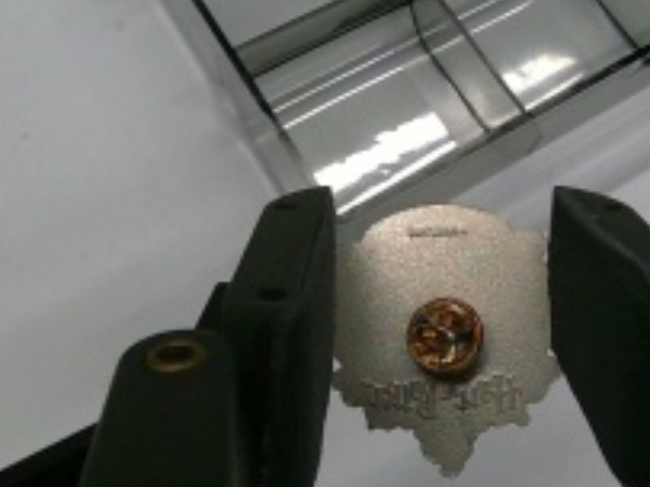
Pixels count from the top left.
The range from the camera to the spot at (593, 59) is 20.8 cm.
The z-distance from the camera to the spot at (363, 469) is 17.7 cm.
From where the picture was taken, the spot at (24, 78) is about 21.2 cm away.
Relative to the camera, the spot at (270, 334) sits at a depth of 7.7 cm.
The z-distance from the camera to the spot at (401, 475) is 17.6 cm.
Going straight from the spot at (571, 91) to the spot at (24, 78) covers 15.6 cm.
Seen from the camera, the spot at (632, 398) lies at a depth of 8.0 cm.
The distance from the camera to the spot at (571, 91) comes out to 15.7 cm.
